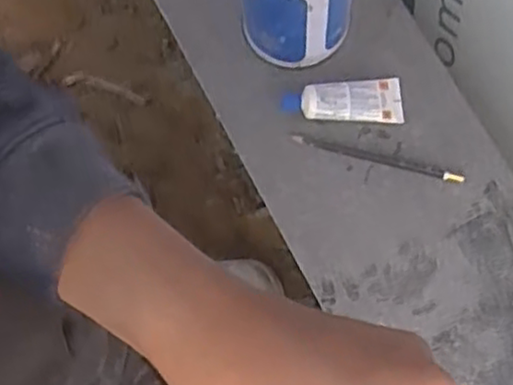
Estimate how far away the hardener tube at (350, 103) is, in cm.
63.3
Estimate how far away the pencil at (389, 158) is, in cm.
63.0
